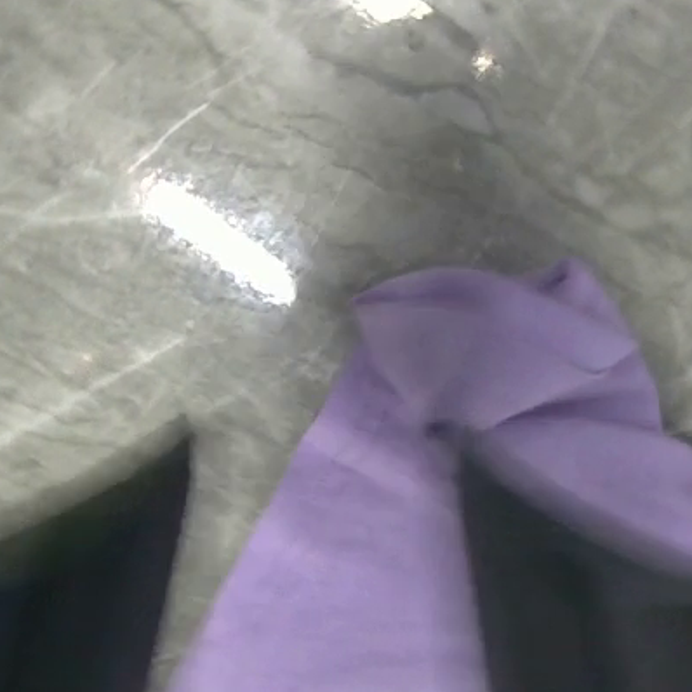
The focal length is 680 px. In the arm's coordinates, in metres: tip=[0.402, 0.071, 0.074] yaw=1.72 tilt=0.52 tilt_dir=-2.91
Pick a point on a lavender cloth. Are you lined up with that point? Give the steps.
Lavender cloth: pixel (336, 658)
Where the gripper would land: (343, 343)
Offset right in the picture: about -0.003 m
Offset up in the picture: about -0.128 m
Picture right, in the arm's axes = (cos(yaw), sin(yaw)) = (cos(1.72), sin(1.72)) = (-0.149, 0.989)
Picture up, in the arm's axes = (-sin(yaw), cos(yaw)) = (-0.989, -0.149)
Move = offset right * picture right + offset up * picture up = -0.003 * (-0.149, 0.989) + (-0.128) * (-0.989, -0.149) = (0.127, 0.016) m
Target = tip + move = (0.402, 0.071) + (0.127, 0.016) = (0.529, 0.087) m
Length of the move = sqrt(0.127^2 + 0.016^2) = 0.128 m
Lined up (within 0.02 m)? 0.128 >= 0.02, so no
